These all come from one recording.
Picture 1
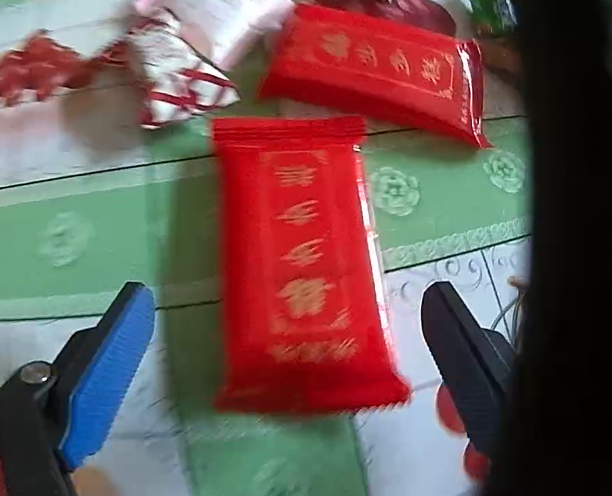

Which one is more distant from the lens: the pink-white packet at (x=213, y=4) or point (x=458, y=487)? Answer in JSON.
{"answer": "pink-white packet at (x=213, y=4)"}
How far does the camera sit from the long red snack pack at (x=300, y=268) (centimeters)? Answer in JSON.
{"answer_cm": 14.2}
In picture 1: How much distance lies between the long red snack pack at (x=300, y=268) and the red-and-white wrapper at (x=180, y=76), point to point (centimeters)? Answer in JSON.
{"answer_cm": 9.1}
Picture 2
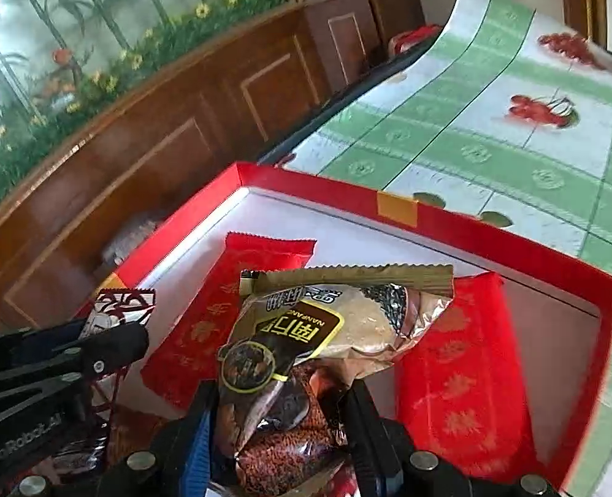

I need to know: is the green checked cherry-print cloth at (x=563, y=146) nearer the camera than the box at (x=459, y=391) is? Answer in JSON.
{"answer": false}
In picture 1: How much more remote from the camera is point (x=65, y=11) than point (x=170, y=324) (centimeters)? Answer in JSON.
{"answer_cm": 4.4}
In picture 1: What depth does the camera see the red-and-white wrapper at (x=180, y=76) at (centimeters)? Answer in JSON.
{"answer_cm": 15.7}
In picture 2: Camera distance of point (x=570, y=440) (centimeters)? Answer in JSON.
{"answer_cm": 10.0}
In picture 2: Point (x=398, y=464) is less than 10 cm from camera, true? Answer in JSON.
{"answer": true}
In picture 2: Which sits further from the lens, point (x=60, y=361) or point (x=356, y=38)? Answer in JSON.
{"answer": "point (x=356, y=38)"}
